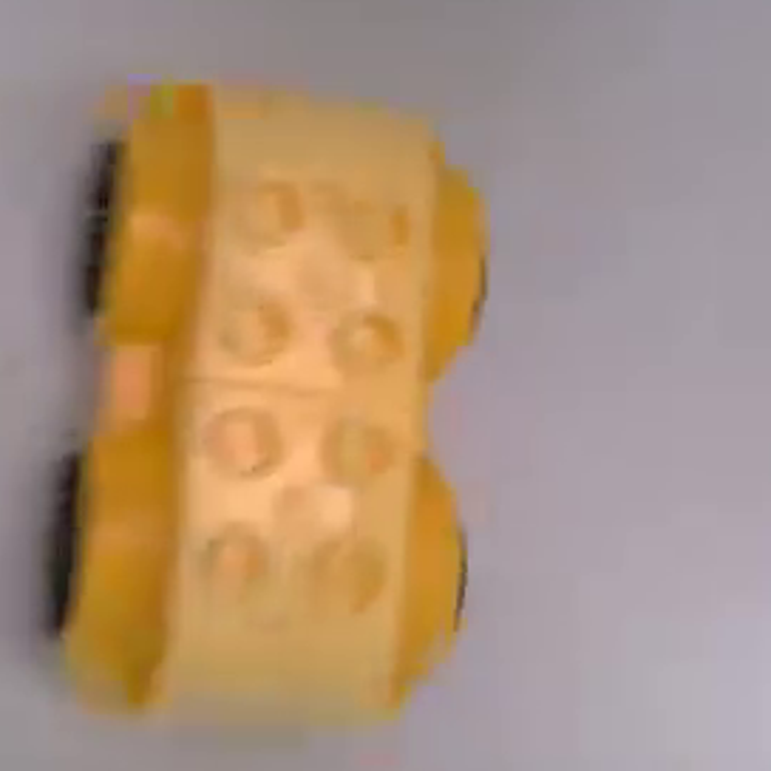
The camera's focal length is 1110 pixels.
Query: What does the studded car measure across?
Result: roughly 1.9 in
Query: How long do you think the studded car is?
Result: roughly 3.4 in
